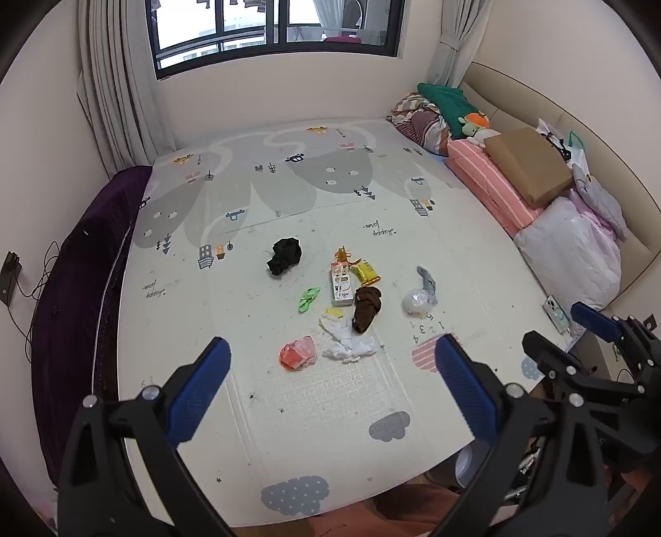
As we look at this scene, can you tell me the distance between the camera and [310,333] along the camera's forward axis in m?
0.64

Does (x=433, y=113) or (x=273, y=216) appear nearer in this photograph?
(x=273, y=216)

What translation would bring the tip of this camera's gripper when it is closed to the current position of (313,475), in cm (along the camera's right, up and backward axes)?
(-4.2, -43.0, -29.9)

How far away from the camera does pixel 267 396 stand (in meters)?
0.54

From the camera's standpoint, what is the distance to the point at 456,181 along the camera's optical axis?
1.10 m

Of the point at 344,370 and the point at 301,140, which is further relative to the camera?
the point at 301,140

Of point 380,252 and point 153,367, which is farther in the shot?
point 380,252

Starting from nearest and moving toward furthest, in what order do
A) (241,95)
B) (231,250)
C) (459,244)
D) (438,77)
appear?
(231,250)
(459,244)
(241,95)
(438,77)

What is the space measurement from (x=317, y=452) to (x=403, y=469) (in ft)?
0.69

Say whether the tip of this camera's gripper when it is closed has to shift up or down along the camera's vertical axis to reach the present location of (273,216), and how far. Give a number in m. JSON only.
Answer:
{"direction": "up", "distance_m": 0.218}

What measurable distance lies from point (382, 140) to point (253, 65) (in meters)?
0.87

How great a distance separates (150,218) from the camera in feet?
2.85

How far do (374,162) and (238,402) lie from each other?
1.11 m

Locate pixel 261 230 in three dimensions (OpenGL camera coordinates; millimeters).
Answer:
(-239, 128, -829)

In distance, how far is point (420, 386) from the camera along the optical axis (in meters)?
0.57

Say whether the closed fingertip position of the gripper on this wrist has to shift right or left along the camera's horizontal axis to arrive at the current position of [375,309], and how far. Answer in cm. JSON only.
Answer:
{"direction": "right", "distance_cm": 11.7}

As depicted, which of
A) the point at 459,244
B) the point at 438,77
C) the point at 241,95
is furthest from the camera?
the point at 438,77

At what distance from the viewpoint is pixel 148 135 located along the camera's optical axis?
1.00 m

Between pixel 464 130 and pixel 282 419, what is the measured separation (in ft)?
4.85

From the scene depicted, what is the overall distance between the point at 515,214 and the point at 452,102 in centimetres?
81.1

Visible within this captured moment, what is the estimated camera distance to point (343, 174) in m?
1.04

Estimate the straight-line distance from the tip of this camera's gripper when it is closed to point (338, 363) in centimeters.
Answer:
51.0

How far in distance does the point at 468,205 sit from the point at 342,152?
0.66 m

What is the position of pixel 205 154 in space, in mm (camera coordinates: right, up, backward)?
(-679, 609, -1138)

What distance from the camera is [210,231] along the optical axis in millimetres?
816

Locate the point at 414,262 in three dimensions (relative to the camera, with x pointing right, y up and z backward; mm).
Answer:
(269, 18, -792)

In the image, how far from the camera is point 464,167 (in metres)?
1.06
